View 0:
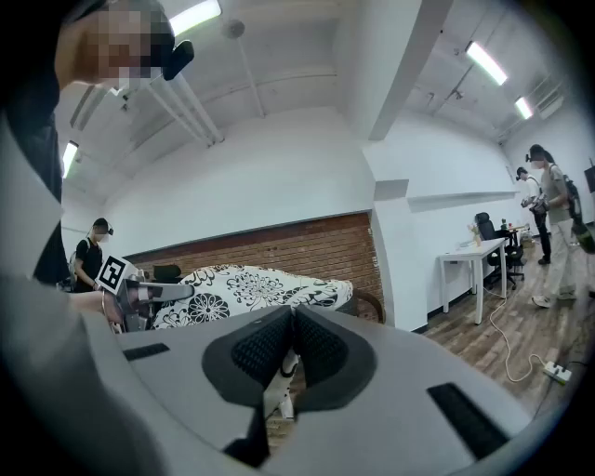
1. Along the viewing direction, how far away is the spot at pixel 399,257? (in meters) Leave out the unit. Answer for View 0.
1.04
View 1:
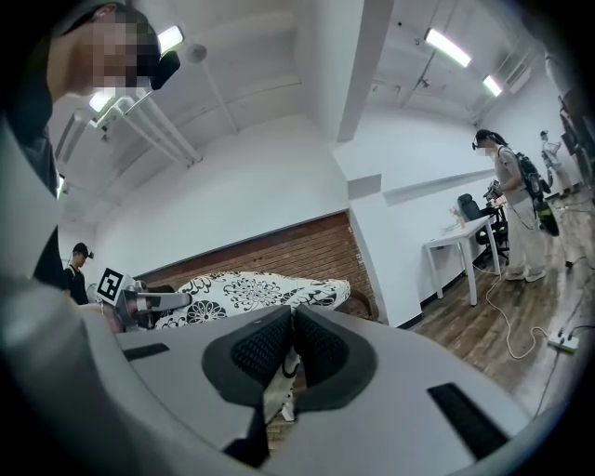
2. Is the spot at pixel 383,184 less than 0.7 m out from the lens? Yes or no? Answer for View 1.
No
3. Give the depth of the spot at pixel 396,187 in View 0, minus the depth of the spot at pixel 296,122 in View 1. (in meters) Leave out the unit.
-0.27
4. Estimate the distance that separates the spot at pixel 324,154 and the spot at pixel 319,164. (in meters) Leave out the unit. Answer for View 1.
0.13
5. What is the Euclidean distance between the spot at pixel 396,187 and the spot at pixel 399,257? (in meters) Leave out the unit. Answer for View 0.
0.63
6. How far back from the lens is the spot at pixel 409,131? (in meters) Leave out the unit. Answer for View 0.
1.15
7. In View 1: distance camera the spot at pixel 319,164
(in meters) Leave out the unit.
1.25
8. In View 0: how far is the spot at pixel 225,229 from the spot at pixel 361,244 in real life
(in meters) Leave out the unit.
1.29
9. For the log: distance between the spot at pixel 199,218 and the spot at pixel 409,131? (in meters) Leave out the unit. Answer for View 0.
2.56
